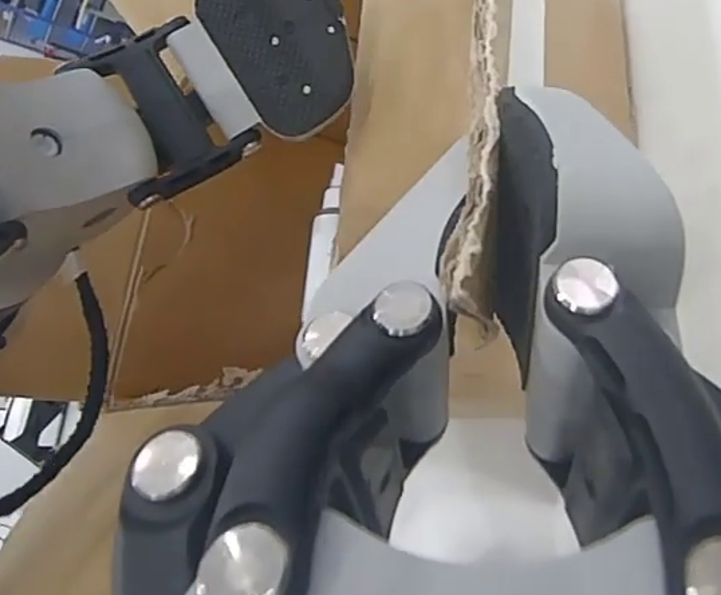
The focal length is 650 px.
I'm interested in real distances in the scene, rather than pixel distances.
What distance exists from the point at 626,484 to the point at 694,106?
249mm

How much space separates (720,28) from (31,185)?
27.2 centimetres

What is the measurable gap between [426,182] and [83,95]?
0.436 feet

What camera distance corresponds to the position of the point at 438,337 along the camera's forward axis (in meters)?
0.09

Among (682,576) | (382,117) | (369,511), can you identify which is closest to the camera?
(682,576)

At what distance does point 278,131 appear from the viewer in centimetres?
20.0

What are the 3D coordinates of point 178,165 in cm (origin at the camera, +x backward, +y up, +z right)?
(-20.6, 4.0, -5.6)

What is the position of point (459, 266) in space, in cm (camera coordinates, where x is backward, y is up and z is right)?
(-9.9, 0.4, 1.4)

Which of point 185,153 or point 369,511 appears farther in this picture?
point 185,153

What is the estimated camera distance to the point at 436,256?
98 mm

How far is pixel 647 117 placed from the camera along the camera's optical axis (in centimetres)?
29.0

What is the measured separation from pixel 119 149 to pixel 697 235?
0.22 meters

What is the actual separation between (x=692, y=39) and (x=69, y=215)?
263mm

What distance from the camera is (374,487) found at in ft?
0.29

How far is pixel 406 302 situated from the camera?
0.293 ft

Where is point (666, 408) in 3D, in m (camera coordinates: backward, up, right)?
(-0.067, -0.012, 0.032)

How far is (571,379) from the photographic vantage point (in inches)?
3.11

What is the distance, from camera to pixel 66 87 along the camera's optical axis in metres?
0.19

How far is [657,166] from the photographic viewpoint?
0.926 feet

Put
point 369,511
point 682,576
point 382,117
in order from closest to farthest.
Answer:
point 682,576 < point 369,511 < point 382,117

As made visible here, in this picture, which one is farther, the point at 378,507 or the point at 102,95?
the point at 102,95
